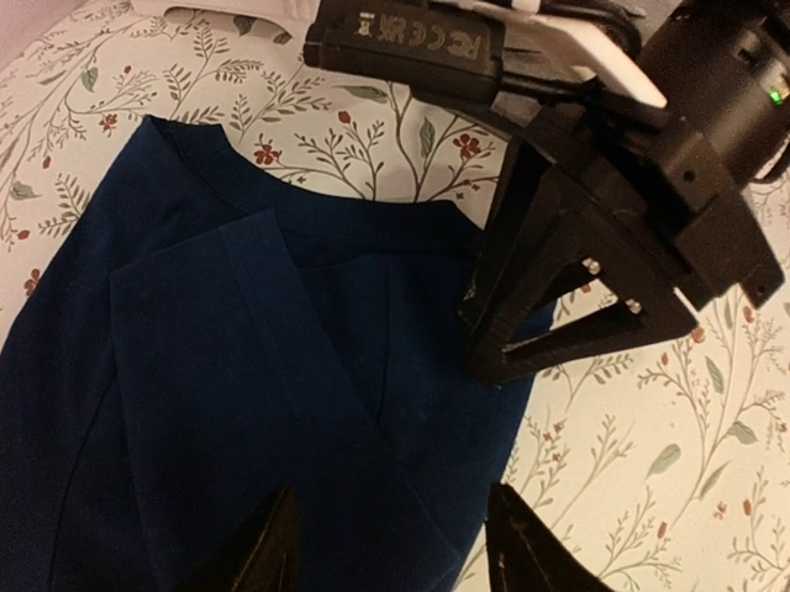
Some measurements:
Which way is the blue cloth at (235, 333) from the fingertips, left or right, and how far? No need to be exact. It's 61 mm to the left.
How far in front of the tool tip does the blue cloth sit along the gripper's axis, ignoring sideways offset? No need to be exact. Something like 70 mm.
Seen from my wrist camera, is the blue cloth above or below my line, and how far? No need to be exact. The blue cloth is 6 mm up.
